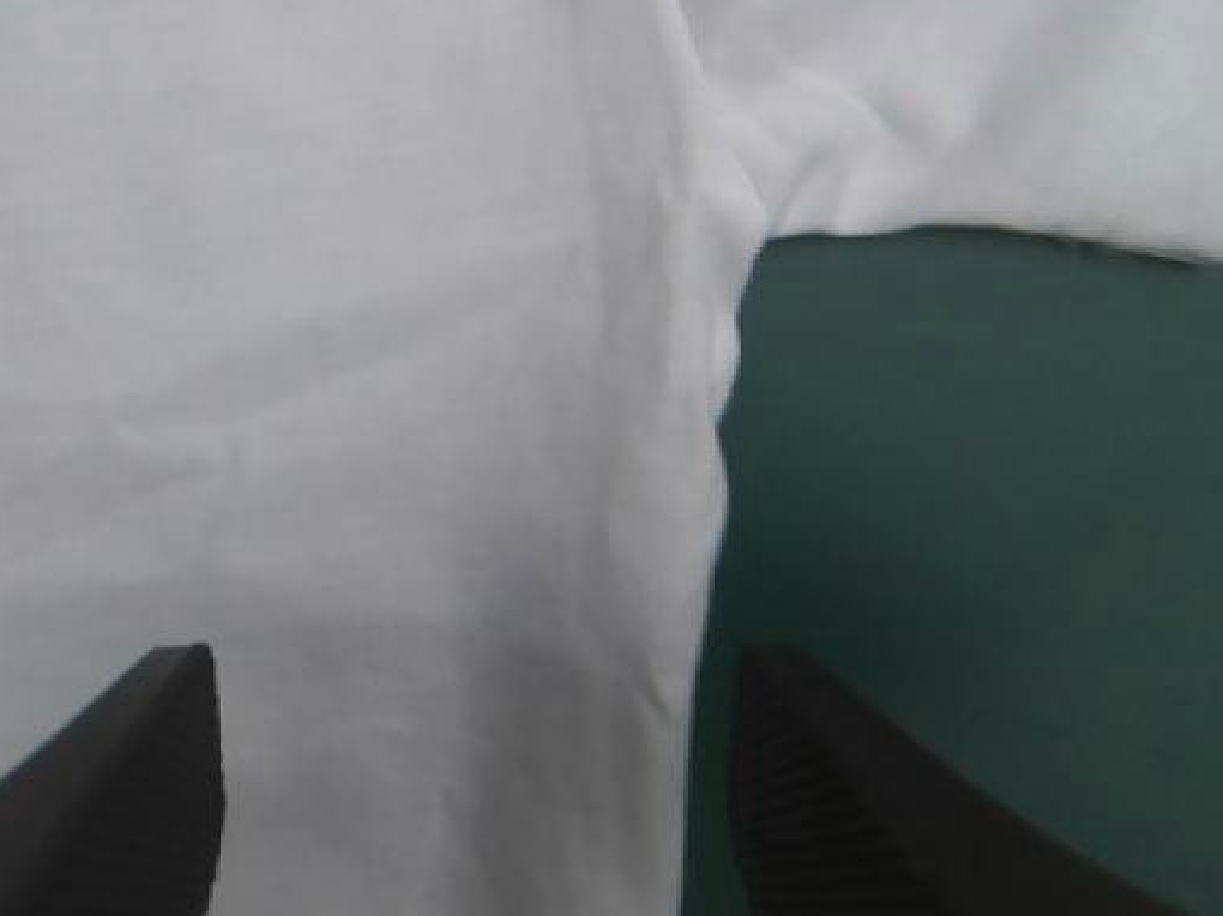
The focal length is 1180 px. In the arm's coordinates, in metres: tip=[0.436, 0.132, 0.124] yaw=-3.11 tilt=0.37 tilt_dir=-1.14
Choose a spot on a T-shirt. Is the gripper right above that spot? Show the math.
T-shirt: at (123, 408)
Where the gripper would land: (504, 649)
Gap right in the image: about -0.053 m
Gap up in the image: about 0.032 m
Image right, in the arm's axes = (cos(yaw), sin(yaw)) = (cos(-3.11), sin(-3.11)) = (-1.000, -0.032)
Image up, in the arm's axes = (-sin(yaw), cos(yaw)) = (0.032, -1.000)
Move = gap right * image right + gap up * image up = -0.053 * (-1.000, -0.032) + 0.032 * (0.032, -1.000) = (0.054, -0.030) m
Goal = tip + move = (0.436, 0.132) + (0.054, -0.030) = (0.490, 0.102) m
Length of the move = sqrt(0.054^2 + (-0.030)^2) = 0.062 m
Lined up (within 0.02 m)? 0.062 >= 0.02, so no
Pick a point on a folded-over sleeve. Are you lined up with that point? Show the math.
Folded-over sleeve: at (922, 61)
Where the gripper would land: (504, 649)
Gap right in the image: about 0.052 m
Gap up in the image: about 0.079 m
Image right, in the arm's axes = (cos(yaw), sin(yaw)) = (cos(-3.11), sin(-3.11)) = (-1.000, -0.032)
Image up, in the arm's axes = (-sin(yaw), cos(yaw)) = (0.032, -1.000)
Move = gap right * image right + gap up * image up = 0.052 * (-1.000, -0.032) + 0.079 * (0.032, -1.000) = (-0.049, -0.081) m
Goal = tip + move = (0.436, 0.132) + (-0.049, -0.081) = (0.387, 0.051) m
Length of the move = sqrt((-0.049)^2 + (-0.081)^2) = 0.095 m
Lined up (within 0.02 m)? 0.095 >= 0.02, so no
